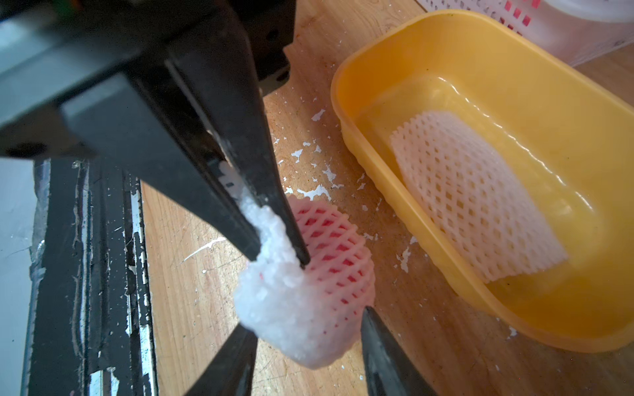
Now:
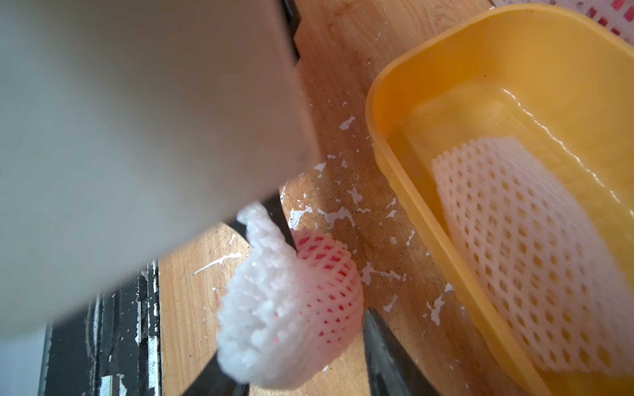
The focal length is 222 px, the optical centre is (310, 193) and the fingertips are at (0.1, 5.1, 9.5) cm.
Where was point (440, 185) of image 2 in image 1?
[398, 155]
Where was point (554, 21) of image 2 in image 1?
[469, 22]
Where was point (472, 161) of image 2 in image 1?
[419, 131]
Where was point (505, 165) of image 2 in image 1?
[443, 130]
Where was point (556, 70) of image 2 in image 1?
[476, 60]
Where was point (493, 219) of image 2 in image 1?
[439, 173]
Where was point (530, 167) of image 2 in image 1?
[462, 131]
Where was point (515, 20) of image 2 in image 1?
[442, 22]
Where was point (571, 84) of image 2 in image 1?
[487, 69]
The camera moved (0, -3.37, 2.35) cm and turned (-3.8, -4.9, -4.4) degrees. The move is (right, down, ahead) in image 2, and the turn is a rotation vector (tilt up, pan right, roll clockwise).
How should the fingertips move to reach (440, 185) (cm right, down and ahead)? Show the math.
Same point in image 1: (398, 155)
Lens distortion: small, but non-square pixels can throw off triangulation
Depth by eye ~ 17.3 cm
Right of the camera = (x - centre x) * depth / focal length = (440 - 310) * 17.3 / 222 = 10.1 cm
Down from the camera = (y - centre y) * depth / focal length = (185 - 193) * 17.3 / 222 = -0.6 cm
Offset = (right, down, depth) - fingertips = (10.1, -0.6, 17.3) - (0.1, 5.1, 9.5) = (10.0, -5.7, 7.8) cm
If I closed now, would that point be between the fingertips? no
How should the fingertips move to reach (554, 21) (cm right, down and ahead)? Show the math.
Same point in image 1: (469, 22)
Lens distortion: small, but non-square pixels can throw off triangulation
Depth by eye ~ 15.9 cm
Right of the camera ~ 17.6 cm
Down from the camera ~ -11.4 cm
Offset = (right, down, depth) - fingertips = (17.6, -11.4, 15.9) - (0.1, 5.1, 9.5) = (17.5, -16.5, 6.4) cm
If I closed now, would that point be between the fingertips? no
